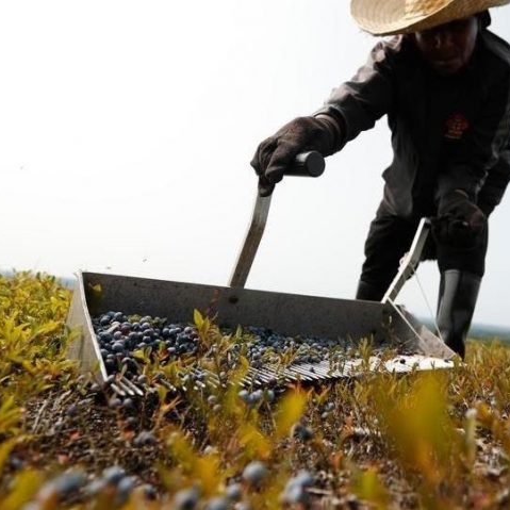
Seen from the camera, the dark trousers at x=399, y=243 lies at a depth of 8.9 feet.
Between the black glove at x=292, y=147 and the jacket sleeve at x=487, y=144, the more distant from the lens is the jacket sleeve.
